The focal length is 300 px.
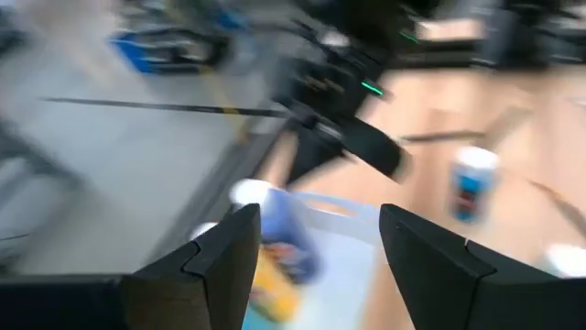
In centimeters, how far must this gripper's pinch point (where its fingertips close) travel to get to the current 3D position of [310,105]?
18.2

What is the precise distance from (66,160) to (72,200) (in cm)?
63.6

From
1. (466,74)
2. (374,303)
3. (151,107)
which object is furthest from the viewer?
(151,107)

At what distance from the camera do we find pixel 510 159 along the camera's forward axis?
0.39m

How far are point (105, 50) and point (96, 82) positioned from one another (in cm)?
91.0

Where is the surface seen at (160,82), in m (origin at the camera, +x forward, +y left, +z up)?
(3.081, 1.408, 0.885)

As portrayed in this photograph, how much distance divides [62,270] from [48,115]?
2.57 m

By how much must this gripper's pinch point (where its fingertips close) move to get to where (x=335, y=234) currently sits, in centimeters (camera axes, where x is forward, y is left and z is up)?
(28.6, -4.3, -6.9)

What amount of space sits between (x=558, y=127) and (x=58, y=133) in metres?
3.85

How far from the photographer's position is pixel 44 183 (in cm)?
245.8

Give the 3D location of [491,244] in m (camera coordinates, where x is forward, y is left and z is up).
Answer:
(0.331, -0.221, -0.086)

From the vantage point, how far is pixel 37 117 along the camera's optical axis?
11.343 feet

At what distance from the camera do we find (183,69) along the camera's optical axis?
118.25 inches

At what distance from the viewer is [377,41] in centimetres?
27.2

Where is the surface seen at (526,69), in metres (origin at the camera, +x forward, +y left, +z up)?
(0.486, -0.384, 0.163)

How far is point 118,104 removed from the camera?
3071 mm

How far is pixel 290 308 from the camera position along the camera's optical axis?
13.08 inches

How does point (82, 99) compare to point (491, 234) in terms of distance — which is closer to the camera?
point (491, 234)

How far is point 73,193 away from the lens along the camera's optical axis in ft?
7.35

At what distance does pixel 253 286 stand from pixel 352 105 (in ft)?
0.63

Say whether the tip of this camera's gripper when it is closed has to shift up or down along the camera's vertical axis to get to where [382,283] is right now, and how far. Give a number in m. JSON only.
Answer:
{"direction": "down", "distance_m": 0.114}

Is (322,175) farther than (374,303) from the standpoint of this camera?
Yes

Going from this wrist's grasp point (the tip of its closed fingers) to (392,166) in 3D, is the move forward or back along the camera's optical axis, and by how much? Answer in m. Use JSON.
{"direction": "forward", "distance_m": 0.140}

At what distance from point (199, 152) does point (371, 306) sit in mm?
1950

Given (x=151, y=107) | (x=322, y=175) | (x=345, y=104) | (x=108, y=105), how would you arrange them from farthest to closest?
(x=108, y=105), (x=151, y=107), (x=322, y=175), (x=345, y=104)

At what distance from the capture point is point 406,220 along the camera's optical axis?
8.8 centimetres

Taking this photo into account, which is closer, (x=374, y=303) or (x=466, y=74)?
(x=374, y=303)
